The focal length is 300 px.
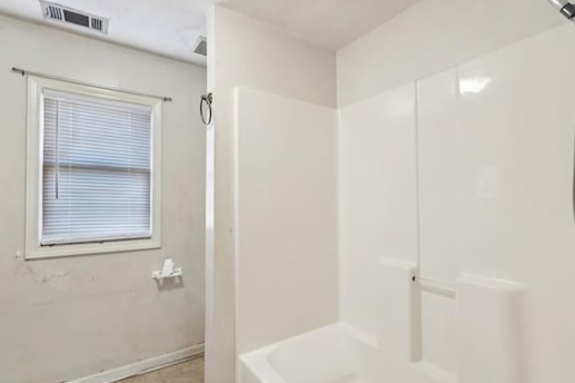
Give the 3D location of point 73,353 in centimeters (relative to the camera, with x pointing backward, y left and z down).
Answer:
(-216, 146, 112)

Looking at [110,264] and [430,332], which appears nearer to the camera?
[430,332]

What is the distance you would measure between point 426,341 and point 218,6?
7.35ft

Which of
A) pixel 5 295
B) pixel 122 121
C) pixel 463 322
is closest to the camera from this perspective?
pixel 463 322

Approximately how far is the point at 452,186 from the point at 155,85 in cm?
230

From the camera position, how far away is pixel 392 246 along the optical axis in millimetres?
1762

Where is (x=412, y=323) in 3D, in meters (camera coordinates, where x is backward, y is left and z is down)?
(-1.58, -0.69, 0.73)

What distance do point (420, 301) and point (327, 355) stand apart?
0.73m

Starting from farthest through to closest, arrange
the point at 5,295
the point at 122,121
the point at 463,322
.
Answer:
the point at 122,121 → the point at 5,295 → the point at 463,322

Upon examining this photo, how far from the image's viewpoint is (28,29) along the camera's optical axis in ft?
6.84

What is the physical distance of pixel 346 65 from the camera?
2183 mm

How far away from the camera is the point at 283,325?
6.23 ft

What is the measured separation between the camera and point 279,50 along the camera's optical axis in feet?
6.63

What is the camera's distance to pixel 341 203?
215 cm

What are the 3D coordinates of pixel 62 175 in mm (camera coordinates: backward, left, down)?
(-2195, 1545, -108)

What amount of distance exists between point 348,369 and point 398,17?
2.24 meters

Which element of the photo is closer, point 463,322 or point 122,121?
point 463,322

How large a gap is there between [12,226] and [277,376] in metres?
1.89

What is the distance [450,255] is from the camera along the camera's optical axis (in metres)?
1.46

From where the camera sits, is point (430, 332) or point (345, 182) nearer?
point (430, 332)

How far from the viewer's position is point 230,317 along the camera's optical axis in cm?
177

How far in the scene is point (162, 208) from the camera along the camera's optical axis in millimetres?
2498

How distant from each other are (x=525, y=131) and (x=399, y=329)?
1.18m
